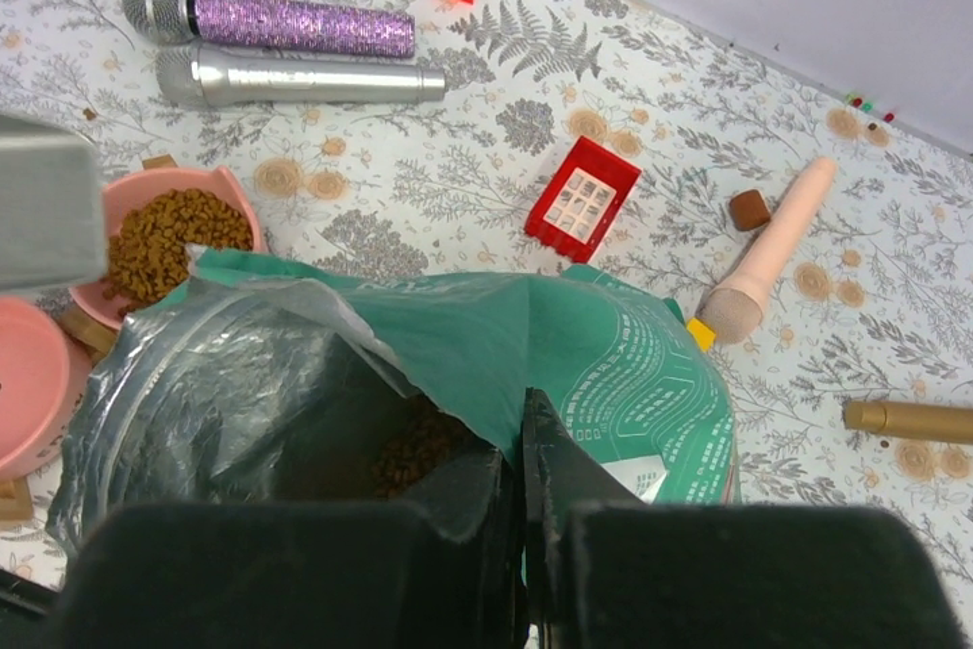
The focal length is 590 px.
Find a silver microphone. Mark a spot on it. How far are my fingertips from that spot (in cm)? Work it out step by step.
Where the fingertips would meet: at (521, 403), depth ≈ 14.9 cm
Silver microphone: at (210, 77), depth ≈ 46.9 cm
Ahead = object depth - fingertip depth = 46.9 - 14.9 = 32.0 cm
Right of the fingertips ≈ -25.4 cm
Down from the fingertips ≈ -22.4 cm
Total distance = √(ahead² + right² + down²) = √(32.0² + (-25.4)² + (-22.4)²) = 46.6 cm
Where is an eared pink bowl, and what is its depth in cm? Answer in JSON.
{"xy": [15, 365], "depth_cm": 39.1}
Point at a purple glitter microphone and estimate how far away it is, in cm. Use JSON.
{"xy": [345, 27], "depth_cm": 51.2}
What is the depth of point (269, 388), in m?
0.195
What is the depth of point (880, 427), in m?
0.499
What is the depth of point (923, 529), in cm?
49.9
